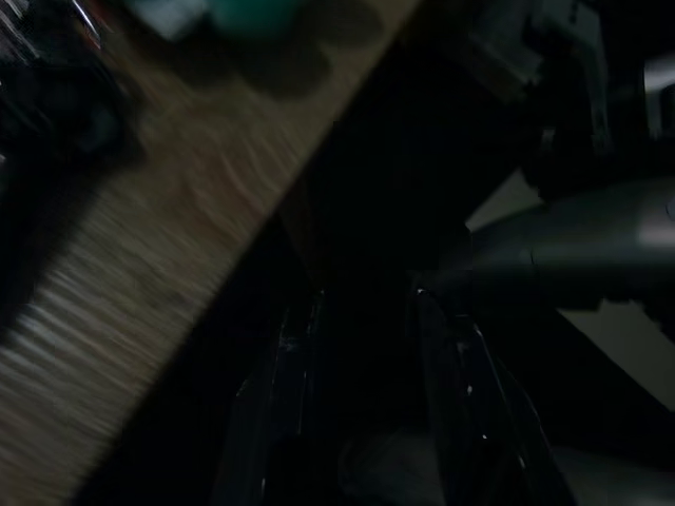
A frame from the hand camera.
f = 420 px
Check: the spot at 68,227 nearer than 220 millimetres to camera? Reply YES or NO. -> YES
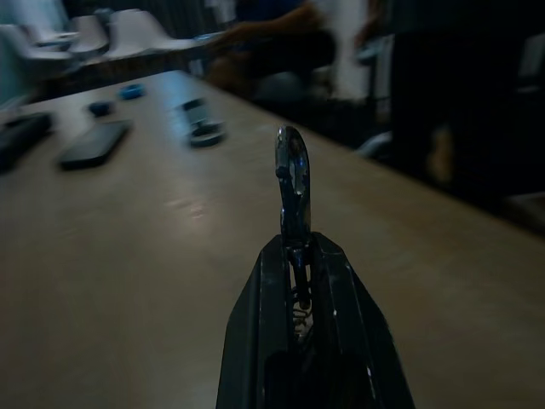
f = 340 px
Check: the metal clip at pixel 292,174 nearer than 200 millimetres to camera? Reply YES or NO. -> YES
